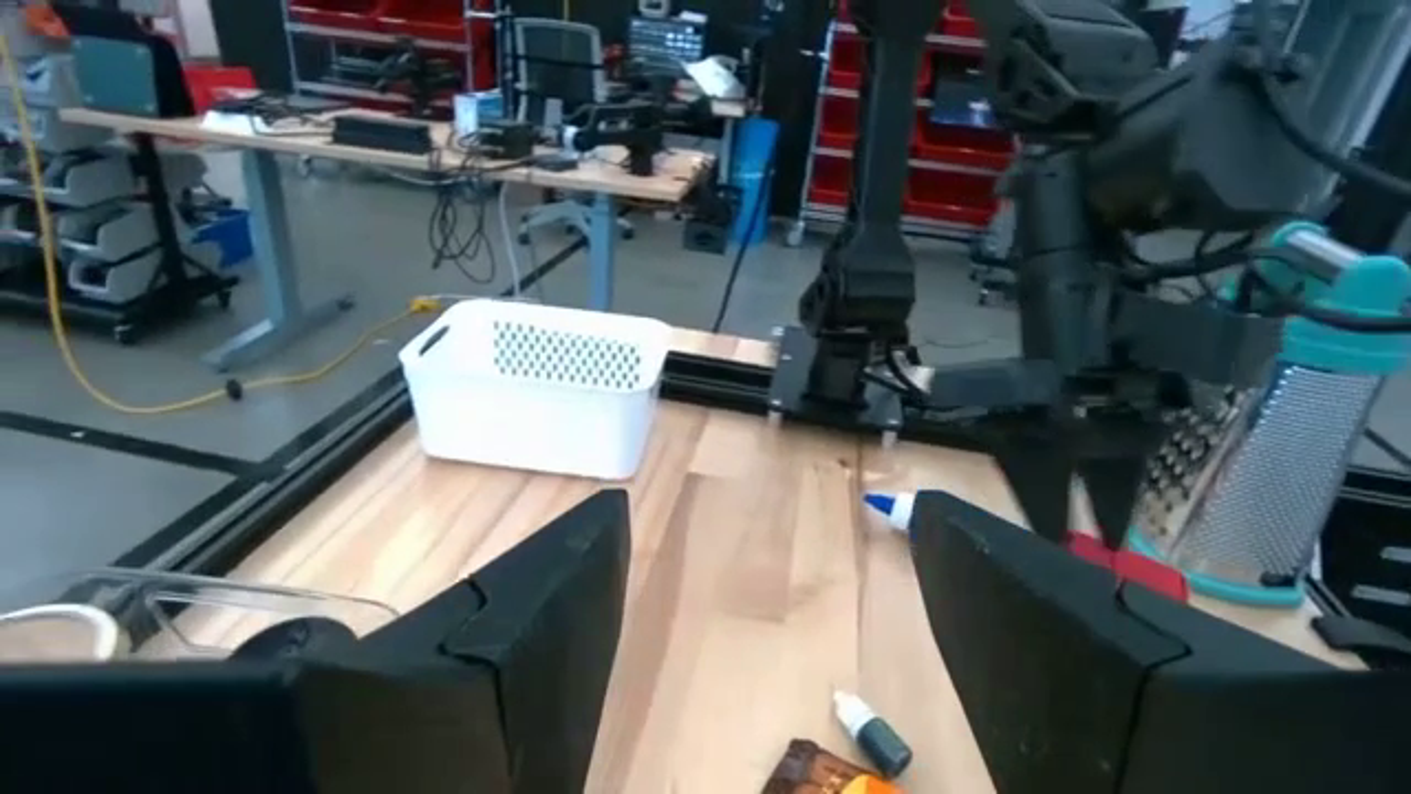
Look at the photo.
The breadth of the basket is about 18.7 cm.
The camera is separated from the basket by 52.5 cm.
